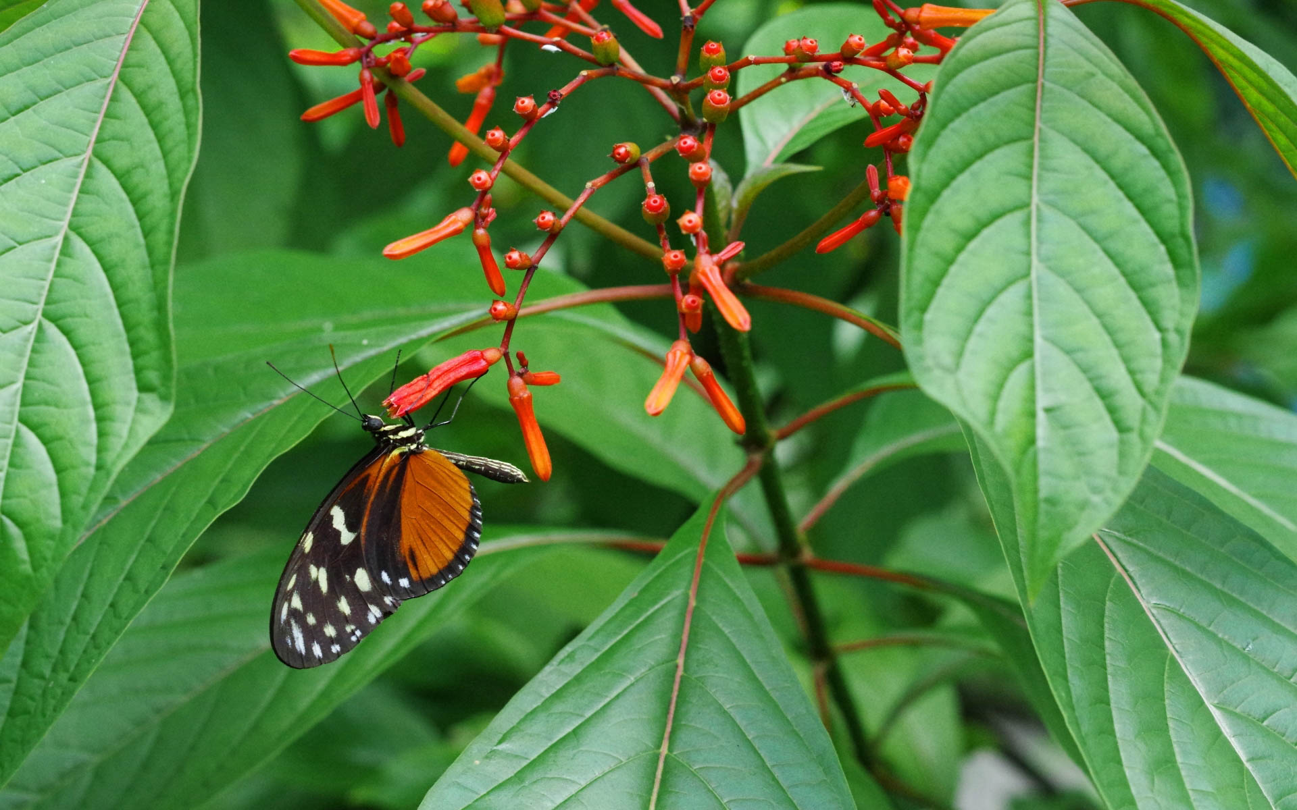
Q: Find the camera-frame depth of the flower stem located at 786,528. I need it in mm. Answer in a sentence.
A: Relative to the camera, the flower stem located at 786,528 sits at a depth of 267 mm.
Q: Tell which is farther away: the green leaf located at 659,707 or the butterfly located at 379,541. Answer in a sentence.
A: Of the green leaf located at 659,707 and the butterfly located at 379,541, the one with the larger depth is the butterfly.
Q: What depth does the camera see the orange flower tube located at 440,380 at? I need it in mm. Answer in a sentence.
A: Seen from the camera, the orange flower tube located at 440,380 lies at a depth of 196 mm.
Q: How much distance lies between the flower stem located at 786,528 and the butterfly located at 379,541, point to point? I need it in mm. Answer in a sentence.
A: Measured in 3D, the distance from the flower stem located at 786,528 to the butterfly located at 379,541 is 81 mm.
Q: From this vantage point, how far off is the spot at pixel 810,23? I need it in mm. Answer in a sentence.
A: The z-distance from the camera to the spot at pixel 810,23 is 280 mm.
